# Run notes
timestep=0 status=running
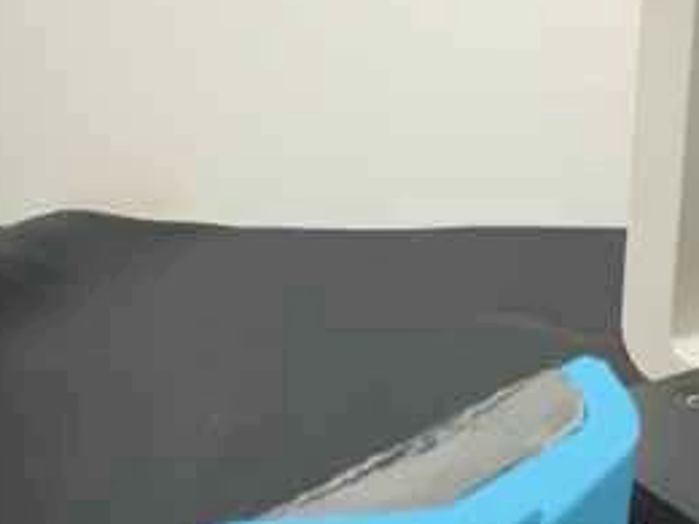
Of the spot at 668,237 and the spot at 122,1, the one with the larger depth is the spot at 122,1.
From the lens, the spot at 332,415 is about 678 mm away.
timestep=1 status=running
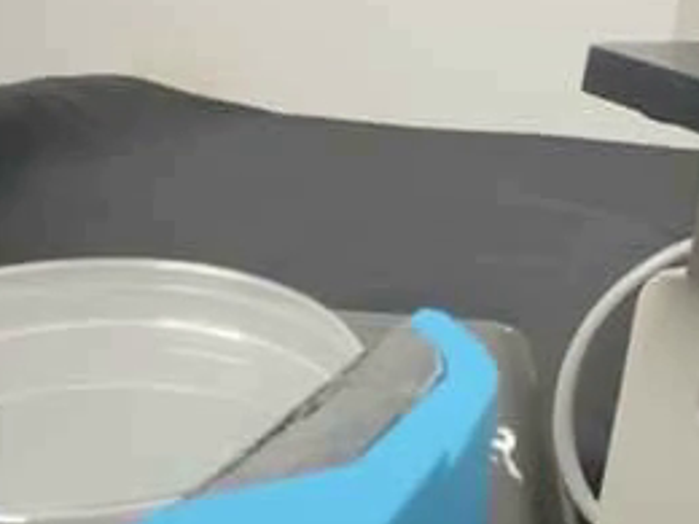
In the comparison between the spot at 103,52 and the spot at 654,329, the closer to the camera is the spot at 654,329.
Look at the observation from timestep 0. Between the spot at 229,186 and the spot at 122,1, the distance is 163 mm.
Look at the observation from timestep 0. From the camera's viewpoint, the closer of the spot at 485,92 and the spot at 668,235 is the spot at 668,235.
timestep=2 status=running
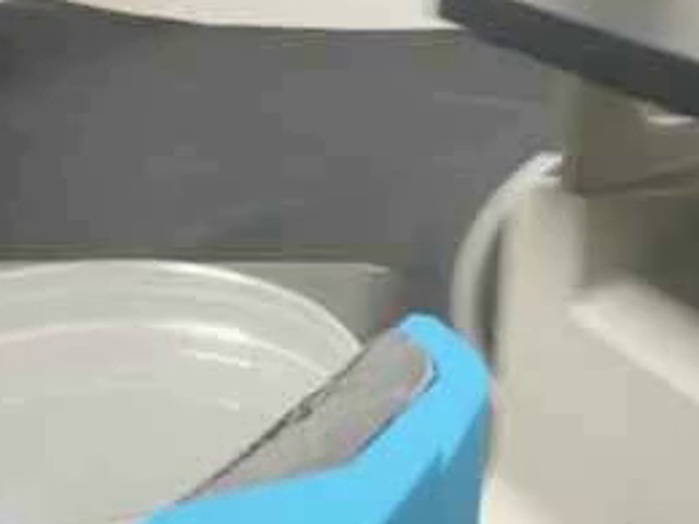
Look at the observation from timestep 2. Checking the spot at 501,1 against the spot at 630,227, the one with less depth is the spot at 501,1.
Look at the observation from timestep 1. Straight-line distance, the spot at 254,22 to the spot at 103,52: 121 mm.
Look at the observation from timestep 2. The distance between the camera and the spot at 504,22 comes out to 265 mm.
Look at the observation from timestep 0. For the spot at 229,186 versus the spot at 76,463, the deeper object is the spot at 229,186.
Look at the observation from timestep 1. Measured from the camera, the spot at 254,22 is 860 mm away.
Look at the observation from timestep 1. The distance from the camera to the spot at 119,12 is 886 mm.
